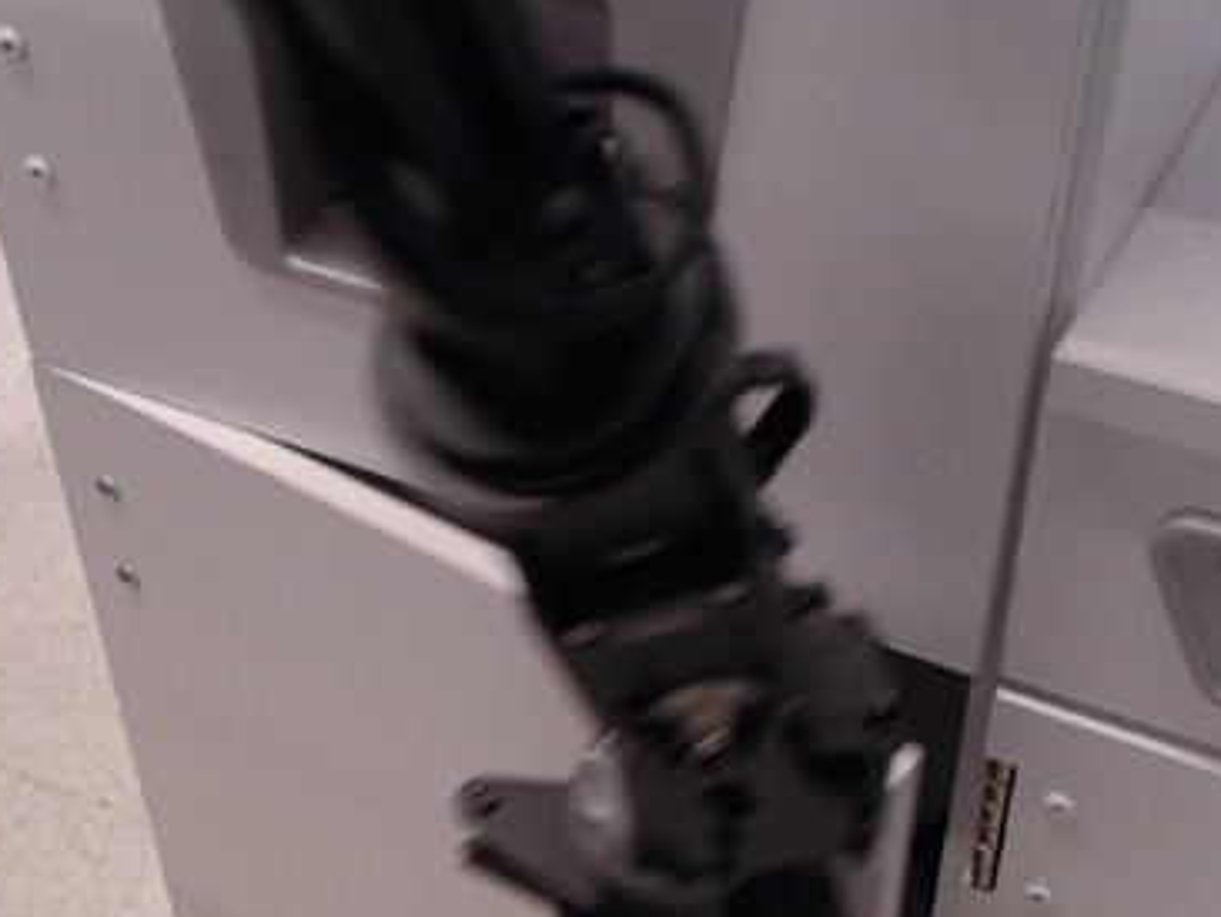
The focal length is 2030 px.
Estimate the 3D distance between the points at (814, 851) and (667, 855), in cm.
2.7
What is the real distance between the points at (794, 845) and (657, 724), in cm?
5.2
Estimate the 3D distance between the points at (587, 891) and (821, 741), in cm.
9.0
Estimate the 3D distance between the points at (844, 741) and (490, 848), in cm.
12.0
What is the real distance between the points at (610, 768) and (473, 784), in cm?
5.7
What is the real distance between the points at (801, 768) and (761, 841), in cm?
1.5
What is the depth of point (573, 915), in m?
0.431
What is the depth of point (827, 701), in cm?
34.7
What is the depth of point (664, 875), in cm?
37.0
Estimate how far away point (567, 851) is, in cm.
42.3
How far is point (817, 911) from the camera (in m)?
0.413
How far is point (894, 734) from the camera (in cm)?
34.3
